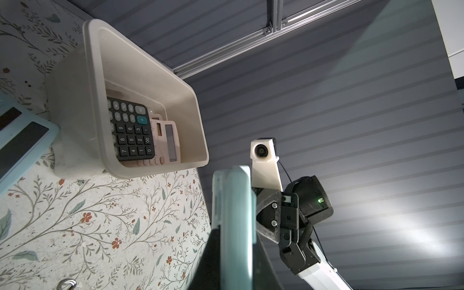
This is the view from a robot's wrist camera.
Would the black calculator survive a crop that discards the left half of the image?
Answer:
No.
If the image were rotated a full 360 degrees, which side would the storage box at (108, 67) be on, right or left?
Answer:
Left.
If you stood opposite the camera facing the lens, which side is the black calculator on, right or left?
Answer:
Right.
